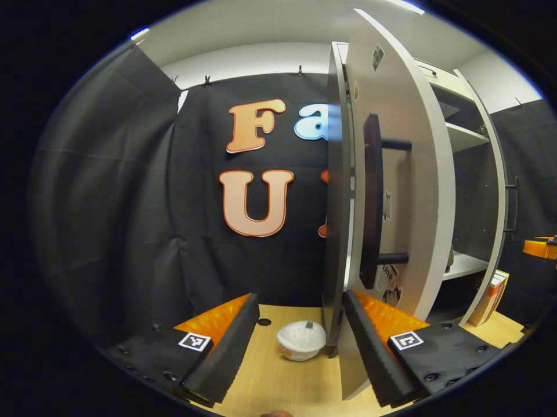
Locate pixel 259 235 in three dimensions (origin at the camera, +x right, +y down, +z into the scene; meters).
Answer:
(-0.072, 0.115, 0.690)

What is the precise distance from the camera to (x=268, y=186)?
2.202 feet

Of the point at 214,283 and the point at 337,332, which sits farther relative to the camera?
the point at 214,283

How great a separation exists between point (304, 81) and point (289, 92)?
0.11 metres

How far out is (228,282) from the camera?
72.7cm

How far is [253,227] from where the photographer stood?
2.257ft

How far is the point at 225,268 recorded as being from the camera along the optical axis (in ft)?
2.37

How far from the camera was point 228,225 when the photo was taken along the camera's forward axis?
2.300ft

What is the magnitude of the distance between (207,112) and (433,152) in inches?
34.37

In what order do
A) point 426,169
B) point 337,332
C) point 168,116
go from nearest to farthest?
point 426,169
point 337,332
point 168,116

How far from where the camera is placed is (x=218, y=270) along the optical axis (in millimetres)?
728

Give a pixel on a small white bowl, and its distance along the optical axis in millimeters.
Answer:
(301, 341), 327 millimeters

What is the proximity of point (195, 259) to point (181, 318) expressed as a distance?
1.135 ft

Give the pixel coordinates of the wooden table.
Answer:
(278, 382)

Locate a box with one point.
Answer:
[488,298]

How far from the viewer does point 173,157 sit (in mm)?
686

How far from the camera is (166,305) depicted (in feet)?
1.86

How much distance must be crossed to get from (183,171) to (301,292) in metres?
0.76

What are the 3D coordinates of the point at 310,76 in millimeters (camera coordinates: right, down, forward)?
(120, -702, 643)

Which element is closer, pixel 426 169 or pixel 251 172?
pixel 426 169
